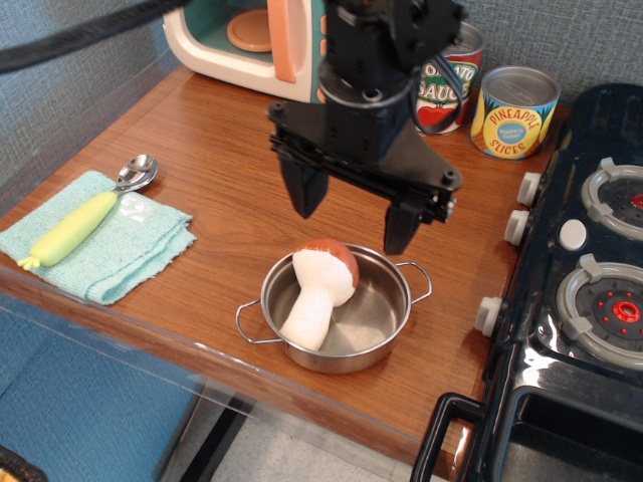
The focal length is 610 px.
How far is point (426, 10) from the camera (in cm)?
22.0
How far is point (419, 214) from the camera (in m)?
0.290
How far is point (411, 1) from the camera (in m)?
0.208
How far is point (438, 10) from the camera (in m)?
0.224
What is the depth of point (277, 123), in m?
0.303
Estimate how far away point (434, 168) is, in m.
0.282
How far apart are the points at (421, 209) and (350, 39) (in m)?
0.091
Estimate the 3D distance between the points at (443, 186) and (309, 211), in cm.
9.4
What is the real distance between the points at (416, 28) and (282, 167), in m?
0.116
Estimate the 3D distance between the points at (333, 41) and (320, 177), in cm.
10.8
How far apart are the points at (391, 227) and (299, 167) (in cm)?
5.5
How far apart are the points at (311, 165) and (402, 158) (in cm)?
5.4
